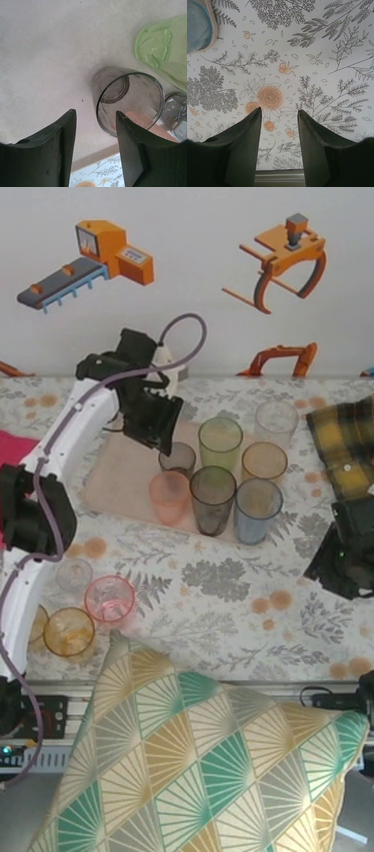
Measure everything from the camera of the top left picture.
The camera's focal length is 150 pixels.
The distance from the fingertips to the tray located at x=29, y=58 is 11 cm.
